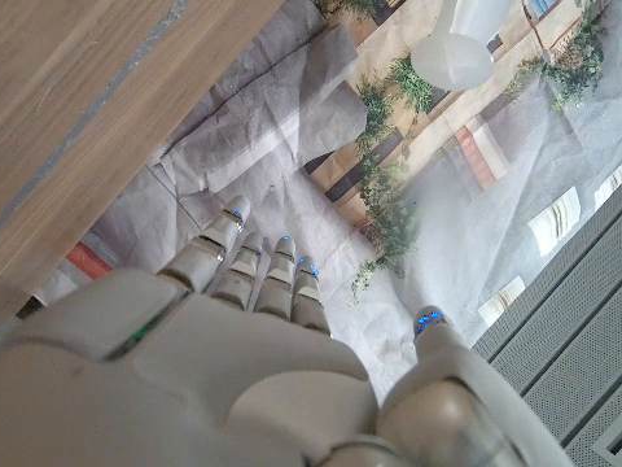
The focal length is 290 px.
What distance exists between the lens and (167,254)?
22.35 inches

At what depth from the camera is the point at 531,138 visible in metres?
0.68

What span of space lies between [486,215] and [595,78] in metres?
0.36

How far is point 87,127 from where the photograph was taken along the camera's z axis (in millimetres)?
306

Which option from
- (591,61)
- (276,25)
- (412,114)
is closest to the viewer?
(276,25)

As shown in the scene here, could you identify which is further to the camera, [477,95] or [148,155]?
[477,95]

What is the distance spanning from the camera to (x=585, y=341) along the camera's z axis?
126.1cm

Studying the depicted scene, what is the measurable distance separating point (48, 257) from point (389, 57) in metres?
0.70

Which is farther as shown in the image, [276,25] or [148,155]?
[276,25]

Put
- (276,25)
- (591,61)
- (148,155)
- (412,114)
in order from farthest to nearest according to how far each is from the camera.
(591,61)
(412,114)
(276,25)
(148,155)

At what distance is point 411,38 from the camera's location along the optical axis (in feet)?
1.96

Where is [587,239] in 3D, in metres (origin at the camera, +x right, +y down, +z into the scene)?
(1.400, 0.031, 1.549)

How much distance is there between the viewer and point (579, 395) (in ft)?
3.79

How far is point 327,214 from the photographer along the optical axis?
25.48 inches

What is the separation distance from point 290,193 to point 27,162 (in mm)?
415

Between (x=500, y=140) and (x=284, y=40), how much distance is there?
50.3 centimetres

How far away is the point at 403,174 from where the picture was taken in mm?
629

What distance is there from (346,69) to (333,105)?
0.06 m

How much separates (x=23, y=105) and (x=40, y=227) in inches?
8.62

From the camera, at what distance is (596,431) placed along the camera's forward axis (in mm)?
1069

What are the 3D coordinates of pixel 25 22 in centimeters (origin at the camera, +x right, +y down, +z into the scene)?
(-18.1, -12.3, 17.8)

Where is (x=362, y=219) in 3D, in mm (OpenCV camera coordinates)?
(112, -27, 652)
